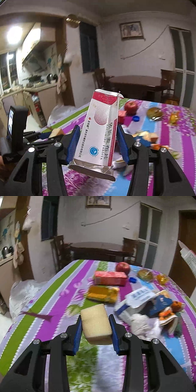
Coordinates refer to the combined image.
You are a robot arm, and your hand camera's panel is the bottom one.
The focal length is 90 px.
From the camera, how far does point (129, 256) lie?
125.4 centimetres

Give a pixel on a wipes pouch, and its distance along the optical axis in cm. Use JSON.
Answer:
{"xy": [139, 297], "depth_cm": 22.1}

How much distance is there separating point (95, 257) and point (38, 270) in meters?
0.998

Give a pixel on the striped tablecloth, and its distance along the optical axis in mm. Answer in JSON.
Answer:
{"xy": [59, 294], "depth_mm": 304}

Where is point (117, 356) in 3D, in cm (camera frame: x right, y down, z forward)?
(4.0, 12.2, 15.1)

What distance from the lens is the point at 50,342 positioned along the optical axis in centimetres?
6.8

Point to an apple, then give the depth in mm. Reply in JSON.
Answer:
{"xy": [122, 267], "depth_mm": 427}

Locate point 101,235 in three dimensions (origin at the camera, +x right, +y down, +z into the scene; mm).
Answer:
(98, -1446, 1982)

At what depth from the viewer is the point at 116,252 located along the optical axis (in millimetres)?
1150

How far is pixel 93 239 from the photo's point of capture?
204.2 cm

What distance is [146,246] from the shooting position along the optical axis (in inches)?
80.80

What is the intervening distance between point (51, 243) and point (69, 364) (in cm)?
208.4

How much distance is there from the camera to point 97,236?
199.5 cm

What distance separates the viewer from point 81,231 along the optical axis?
1.932 m

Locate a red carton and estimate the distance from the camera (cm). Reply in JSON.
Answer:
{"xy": [110, 278], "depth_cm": 35.8}

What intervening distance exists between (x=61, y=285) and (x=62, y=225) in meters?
2.359

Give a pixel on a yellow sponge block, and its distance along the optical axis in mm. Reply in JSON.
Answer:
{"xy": [95, 323], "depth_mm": 101}

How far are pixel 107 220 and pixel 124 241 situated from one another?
2.264ft

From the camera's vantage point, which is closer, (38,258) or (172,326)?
(172,326)

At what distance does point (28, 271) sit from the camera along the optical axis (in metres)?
1.150

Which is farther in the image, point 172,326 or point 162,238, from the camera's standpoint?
point 162,238

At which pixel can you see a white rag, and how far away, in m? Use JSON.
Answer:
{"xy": [139, 324], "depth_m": 0.177}

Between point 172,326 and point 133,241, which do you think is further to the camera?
point 133,241
